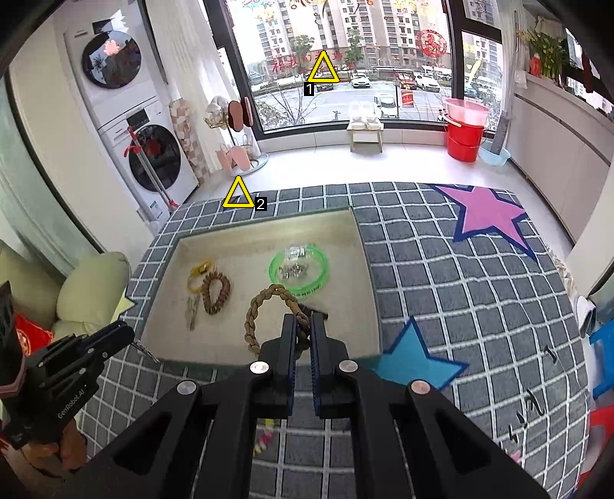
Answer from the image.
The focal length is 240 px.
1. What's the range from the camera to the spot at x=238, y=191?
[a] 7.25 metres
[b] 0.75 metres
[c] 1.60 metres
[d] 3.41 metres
c
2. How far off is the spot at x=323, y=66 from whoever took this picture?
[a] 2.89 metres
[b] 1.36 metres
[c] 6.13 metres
b
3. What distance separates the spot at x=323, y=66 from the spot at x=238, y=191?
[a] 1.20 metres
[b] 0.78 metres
a
